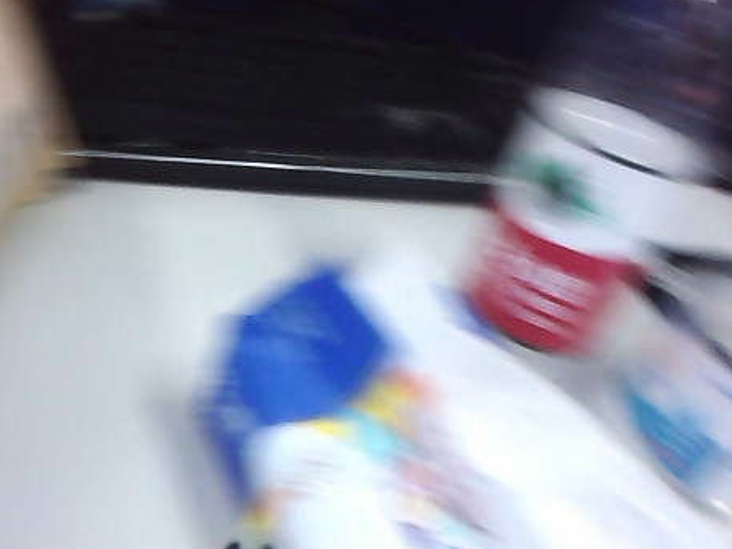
Find the distance between pixel (522, 309) and the camera. Give it in millimetres. Answer in JSON. -> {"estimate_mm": 315}
Am I right that pixel (353, 197) is closer to the camera than pixel (15, 519), or not? Answer in JSON. -> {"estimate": false}
Who's farther from the camera here, pixel (703, 131) or pixel (250, 231)? Answer in JSON. -> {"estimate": "pixel (250, 231)"}
Estimate the camera's range to pixel (89, 369). Give it in millimetres. Answer in JSON. -> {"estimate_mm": 269}
does the camera sit more than 200 mm from pixel (23, 356)
Answer in JSON. -> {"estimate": true}
